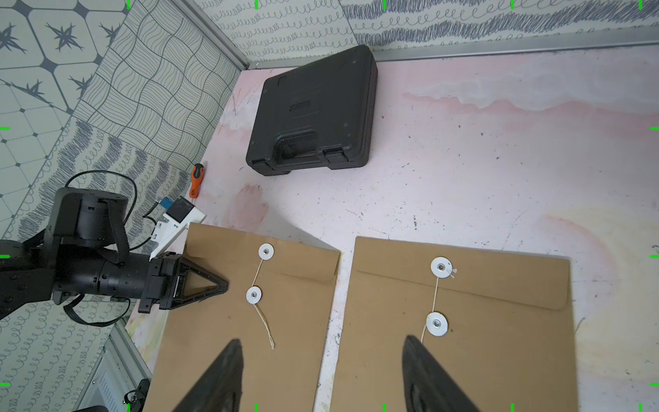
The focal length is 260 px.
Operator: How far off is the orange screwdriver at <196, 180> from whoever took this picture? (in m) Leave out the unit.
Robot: 0.629
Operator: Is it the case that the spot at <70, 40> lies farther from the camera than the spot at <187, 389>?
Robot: Yes
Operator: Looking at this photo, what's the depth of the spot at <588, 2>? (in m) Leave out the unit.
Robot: 0.316
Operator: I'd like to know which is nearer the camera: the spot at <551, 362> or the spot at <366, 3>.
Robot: spot at <551, 362>
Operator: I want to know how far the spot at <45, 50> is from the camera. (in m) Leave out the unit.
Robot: 0.442
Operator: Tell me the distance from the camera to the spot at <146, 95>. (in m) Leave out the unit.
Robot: 0.580
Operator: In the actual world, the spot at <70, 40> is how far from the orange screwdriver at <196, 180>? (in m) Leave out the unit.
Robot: 0.326
